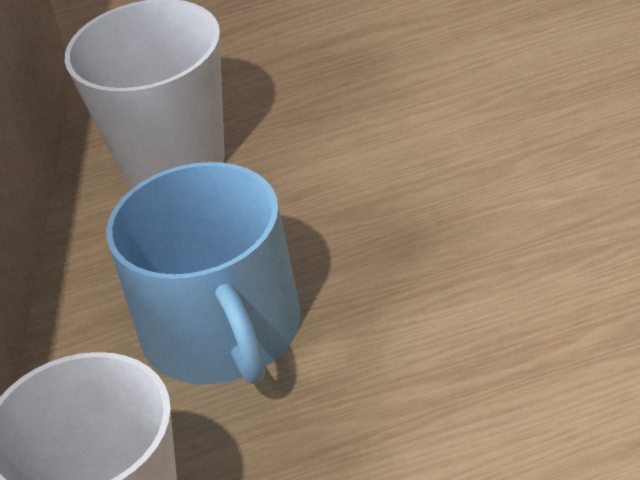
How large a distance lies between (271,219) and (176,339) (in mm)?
79

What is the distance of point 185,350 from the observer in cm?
77.6

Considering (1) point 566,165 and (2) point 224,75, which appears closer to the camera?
(1) point 566,165

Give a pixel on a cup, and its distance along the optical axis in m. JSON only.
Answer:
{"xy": [158, 110], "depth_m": 0.856}

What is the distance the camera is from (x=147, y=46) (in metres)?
0.923

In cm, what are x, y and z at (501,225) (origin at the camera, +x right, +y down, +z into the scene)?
(10.2, -0.8, 85.0)

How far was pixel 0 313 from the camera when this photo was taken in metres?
0.797

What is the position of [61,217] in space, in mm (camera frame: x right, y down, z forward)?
(-156, -14, 911)

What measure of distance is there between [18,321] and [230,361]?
0.129 metres

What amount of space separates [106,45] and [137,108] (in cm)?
7.6

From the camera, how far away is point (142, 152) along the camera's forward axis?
883 mm

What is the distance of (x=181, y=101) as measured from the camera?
858 millimetres

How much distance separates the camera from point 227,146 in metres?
0.939

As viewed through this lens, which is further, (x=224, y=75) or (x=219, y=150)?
(x=224, y=75)

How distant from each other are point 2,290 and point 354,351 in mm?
190

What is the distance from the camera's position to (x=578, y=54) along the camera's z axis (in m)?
0.958

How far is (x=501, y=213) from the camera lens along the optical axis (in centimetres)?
85.7

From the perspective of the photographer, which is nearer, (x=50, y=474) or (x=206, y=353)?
(x=50, y=474)
